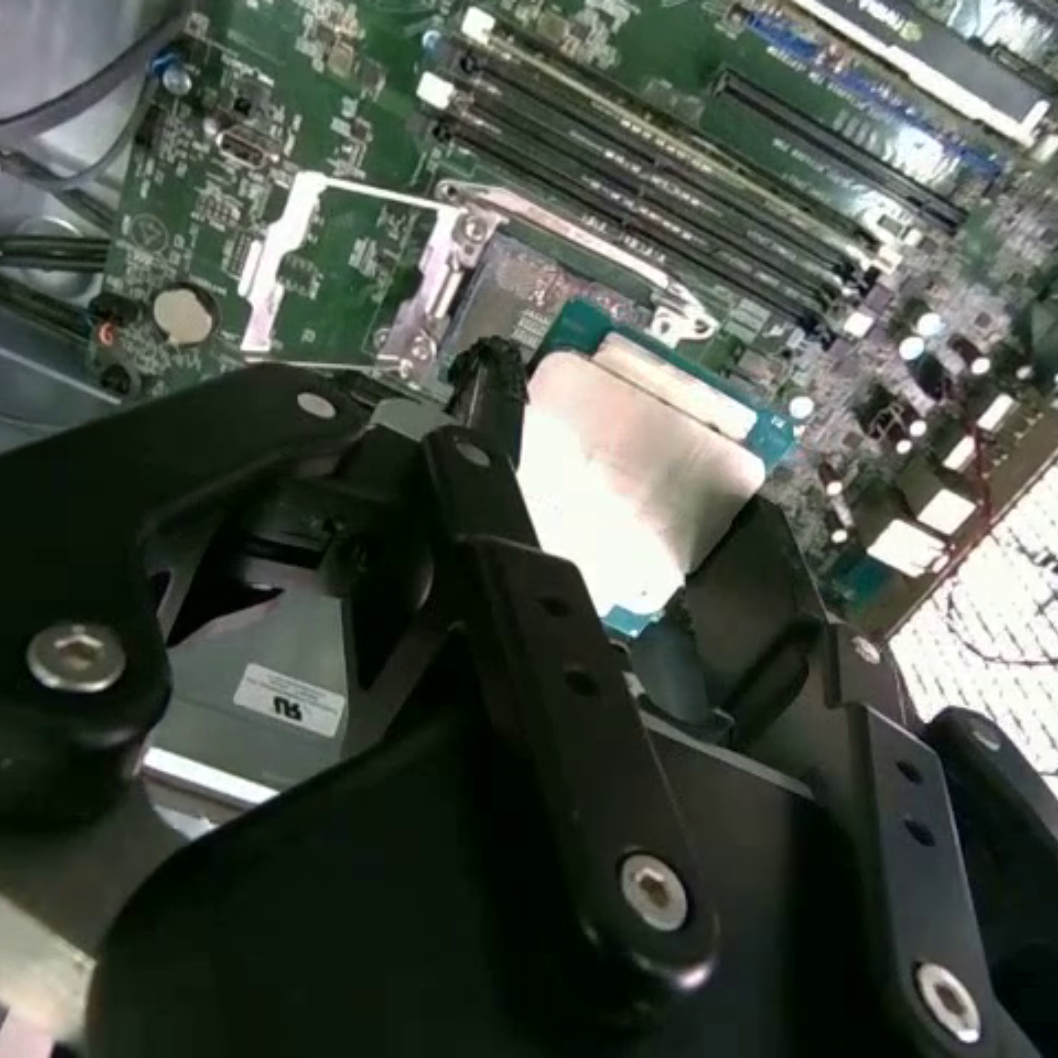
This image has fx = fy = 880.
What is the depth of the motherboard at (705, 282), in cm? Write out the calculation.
Actual span ≈ 32.0 cm
Edges: (106, 282), (1050, 282)
Apparent span = 1050 - 106 = 944 px
Depth = focal length · actual span / apparent span = 880 · 32.0 / 944 = 29.8 cm
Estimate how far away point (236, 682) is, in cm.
24.9
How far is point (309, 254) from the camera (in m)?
0.293
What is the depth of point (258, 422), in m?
0.100
